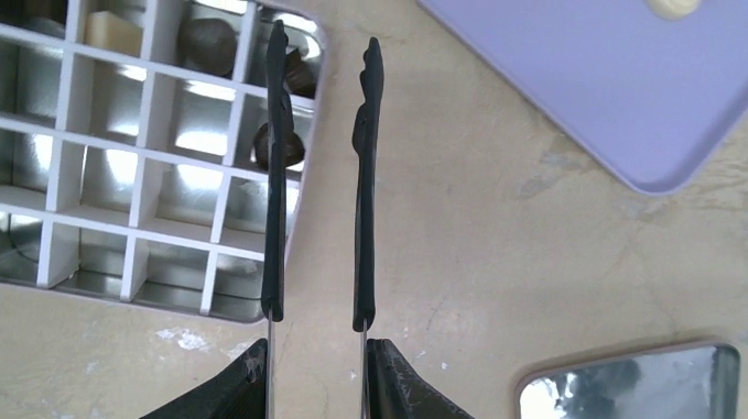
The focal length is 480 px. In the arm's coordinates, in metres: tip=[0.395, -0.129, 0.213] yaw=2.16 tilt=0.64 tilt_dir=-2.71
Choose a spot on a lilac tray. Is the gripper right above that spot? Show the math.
Lilac tray: pixel (646, 83)
Spot straight below the gripper: (309, 248)
Offset right in the picture ≈ 0.236 m
Offset up in the picture ≈ 0.116 m
Picture right, in the arm's axes = (cos(yaw), sin(yaw)) = (cos(2.16), sin(2.16)) = (-0.556, 0.831)
Picture up, in the arm's axes = (-sin(yaw), cos(yaw)) = (-0.831, -0.556)
Move = offset right · picture right + offset up · picture up = 0.236 · (-0.556, 0.831) + 0.116 · (-0.831, -0.556) = (-0.228, 0.132) m
New position = tip + move = (0.395, -0.129) + (-0.228, 0.132) = (0.167, 0.003) m
Distance to move = √((-0.228)² + 0.132²) = 0.263 m
Lined up (within 0.02 m)? 0.263 ≥ 0.02, so no
